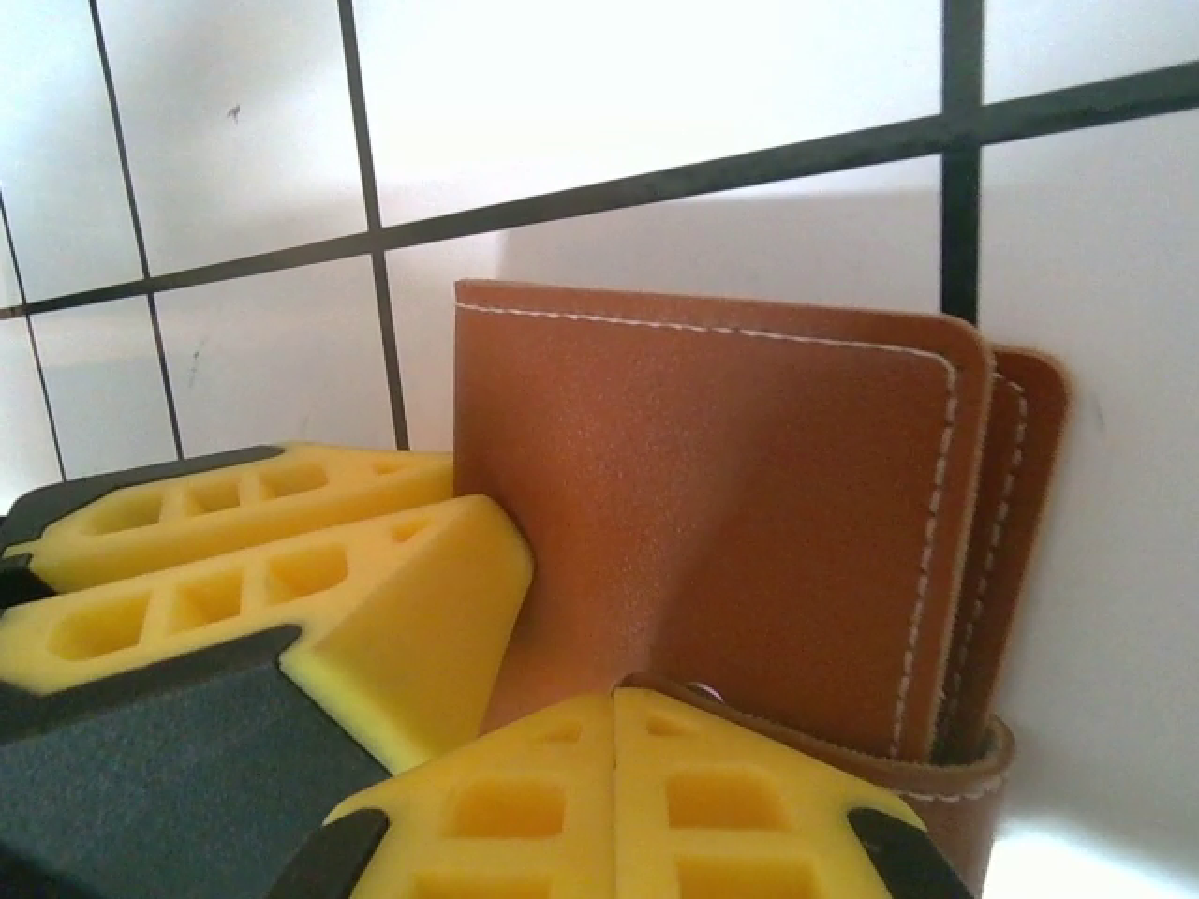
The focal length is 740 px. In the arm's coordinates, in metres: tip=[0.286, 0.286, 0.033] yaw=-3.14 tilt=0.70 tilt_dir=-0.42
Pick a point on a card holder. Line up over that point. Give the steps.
Card holder: at (712, 525)
Going straight down, the gripper lands at: (709, 661)
Gap right in the picture ≈ 0.011 m
Gap up in the picture ≈ 0.028 m
Picture right, in the arm's axes = (cos(yaw), sin(yaw)) = (cos(-3.14), sin(-3.14)) = (-1.000, -0.002)
Picture up, in the arm's axes = (-sin(yaw), cos(yaw)) = (0.002, -1.000)
Move = gap right * picture right + gap up * picture up = 0.011 * (-1.000, -0.002) + 0.028 * (0.002, -1.000) = (-0.011, -0.028) m
Target = tip + move = (0.286, 0.286) + (-0.011, -0.028) = (0.275, 0.258) m
Distance to move = sqrt((-0.011)^2 + (-0.028)^2) = 0.030 m
Lined up already (within 0.02 m)? 0.030 >= 0.02, so no
